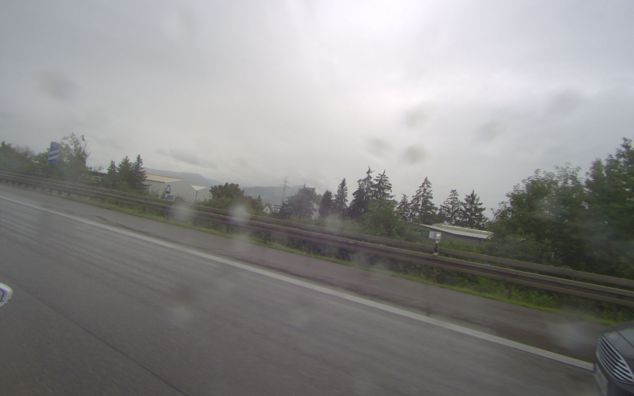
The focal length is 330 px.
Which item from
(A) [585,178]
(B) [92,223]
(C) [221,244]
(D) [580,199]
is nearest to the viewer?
(C) [221,244]

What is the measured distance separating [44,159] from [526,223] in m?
31.3

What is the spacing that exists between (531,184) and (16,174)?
32149 mm

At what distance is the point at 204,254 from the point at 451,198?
255 feet

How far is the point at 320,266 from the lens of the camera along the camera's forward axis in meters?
8.63

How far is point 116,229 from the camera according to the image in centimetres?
1021

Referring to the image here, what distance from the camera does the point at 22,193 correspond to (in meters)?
23.6

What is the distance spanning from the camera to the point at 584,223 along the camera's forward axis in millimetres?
11765

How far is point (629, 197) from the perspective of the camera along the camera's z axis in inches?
466

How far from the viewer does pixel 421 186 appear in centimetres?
7244

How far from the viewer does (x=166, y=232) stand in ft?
36.3

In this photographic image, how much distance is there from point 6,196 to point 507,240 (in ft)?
104

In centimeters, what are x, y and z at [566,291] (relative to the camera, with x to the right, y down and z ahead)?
(554, 183, 728)

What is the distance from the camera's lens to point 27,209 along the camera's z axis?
23780 mm

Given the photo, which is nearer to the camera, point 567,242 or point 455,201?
point 567,242

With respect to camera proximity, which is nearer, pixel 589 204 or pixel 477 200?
pixel 589 204

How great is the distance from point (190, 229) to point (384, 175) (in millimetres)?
58325

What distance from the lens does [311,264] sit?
877 cm

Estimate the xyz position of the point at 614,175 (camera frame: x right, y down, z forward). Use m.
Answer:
(10.70, -1.10, 11.79)

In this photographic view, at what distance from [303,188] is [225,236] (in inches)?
2054

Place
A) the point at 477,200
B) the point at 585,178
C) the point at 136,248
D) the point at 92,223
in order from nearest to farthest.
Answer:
the point at 136,248, the point at 92,223, the point at 585,178, the point at 477,200

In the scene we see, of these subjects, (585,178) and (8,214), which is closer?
(585,178)

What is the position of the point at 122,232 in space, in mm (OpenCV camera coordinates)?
(-5950, 733, 9872)
